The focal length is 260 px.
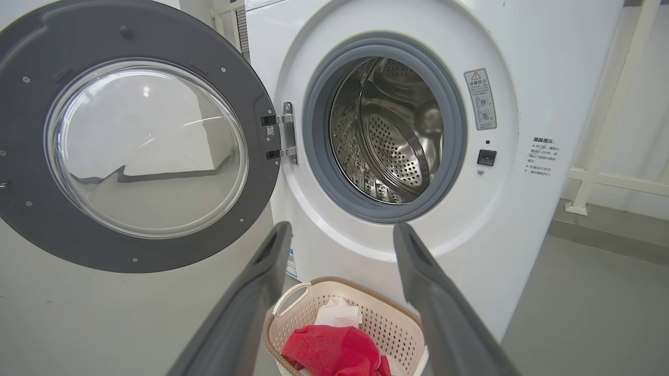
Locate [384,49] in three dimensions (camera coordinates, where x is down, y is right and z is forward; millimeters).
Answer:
(-246, 80, 389)

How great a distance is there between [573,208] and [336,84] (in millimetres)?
1110

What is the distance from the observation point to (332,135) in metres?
0.605

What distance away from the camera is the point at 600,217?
96.2 centimetres

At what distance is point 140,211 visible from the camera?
43.4cm

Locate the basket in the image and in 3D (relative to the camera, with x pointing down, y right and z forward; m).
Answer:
(390, 326), at (0.250, 0.123, 0.550)

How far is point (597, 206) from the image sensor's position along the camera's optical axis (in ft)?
3.443

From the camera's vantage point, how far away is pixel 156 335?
2.103 ft

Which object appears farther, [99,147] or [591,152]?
[591,152]

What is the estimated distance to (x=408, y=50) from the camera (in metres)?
0.371

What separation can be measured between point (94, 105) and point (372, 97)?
2.195 feet

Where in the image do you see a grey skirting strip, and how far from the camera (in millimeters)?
[601, 235], 891 millimeters

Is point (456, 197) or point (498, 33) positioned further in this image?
point (456, 197)

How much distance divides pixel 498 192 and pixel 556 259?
2.482ft

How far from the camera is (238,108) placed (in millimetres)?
482

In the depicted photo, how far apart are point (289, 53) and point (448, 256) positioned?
47.4 cm

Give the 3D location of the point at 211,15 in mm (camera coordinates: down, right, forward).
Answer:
(-1225, -759, 1575)

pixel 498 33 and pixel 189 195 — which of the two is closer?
pixel 498 33

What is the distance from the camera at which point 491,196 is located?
14.74 inches
